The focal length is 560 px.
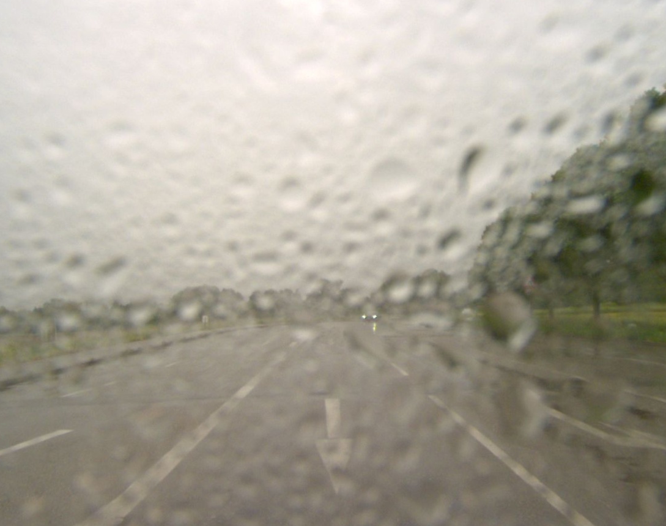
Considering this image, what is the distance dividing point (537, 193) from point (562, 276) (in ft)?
33.7

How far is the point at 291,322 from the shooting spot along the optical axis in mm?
69410

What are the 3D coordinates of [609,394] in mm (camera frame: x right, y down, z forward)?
(4674, 2277, 9474)

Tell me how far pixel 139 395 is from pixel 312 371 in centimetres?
462

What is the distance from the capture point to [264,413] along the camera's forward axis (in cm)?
875

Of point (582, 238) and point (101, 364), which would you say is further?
point (582, 238)

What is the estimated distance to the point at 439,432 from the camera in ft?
23.2

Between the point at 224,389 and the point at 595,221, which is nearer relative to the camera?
the point at 224,389

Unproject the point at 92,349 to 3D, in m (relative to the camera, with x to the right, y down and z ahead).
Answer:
(-10.53, 3.81, 23.54)

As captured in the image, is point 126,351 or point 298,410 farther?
point 126,351

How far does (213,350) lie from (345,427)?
17380 millimetres

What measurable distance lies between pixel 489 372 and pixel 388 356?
527 centimetres

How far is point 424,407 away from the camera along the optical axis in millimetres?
8812

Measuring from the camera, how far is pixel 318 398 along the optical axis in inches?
396

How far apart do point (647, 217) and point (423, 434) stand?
23.3 m

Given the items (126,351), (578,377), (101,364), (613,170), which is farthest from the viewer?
(613,170)

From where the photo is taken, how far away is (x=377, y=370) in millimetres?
14306

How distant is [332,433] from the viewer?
7176 millimetres

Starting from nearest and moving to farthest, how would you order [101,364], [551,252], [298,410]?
[298,410], [101,364], [551,252]

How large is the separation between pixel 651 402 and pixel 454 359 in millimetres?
7717

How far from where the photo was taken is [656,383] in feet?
36.0

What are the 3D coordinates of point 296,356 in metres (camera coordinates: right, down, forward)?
(-1.31, 3.30, 18.95)

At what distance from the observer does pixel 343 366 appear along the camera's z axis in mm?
15505
